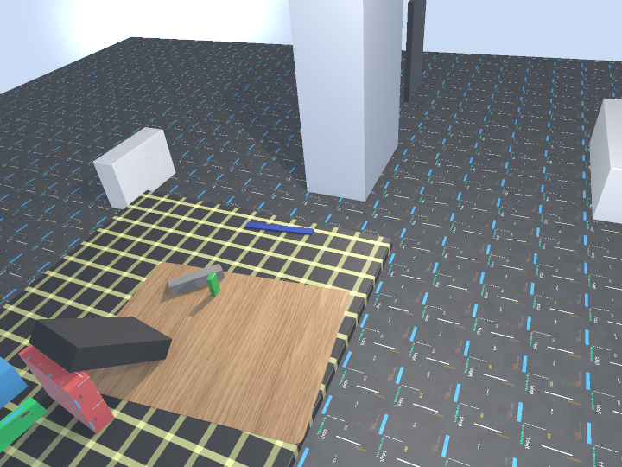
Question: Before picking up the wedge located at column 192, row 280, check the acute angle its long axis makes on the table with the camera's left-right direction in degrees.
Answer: 22

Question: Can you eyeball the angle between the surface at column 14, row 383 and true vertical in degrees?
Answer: 0

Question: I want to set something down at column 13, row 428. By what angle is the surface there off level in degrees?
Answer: 0

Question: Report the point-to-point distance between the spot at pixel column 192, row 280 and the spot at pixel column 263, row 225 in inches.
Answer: 10

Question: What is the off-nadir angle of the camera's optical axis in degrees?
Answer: 52

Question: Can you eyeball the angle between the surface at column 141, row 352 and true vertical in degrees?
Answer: 0

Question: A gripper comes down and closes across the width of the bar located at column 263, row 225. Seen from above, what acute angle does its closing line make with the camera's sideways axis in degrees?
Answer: 71

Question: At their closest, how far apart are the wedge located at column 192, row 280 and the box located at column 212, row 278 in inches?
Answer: 1

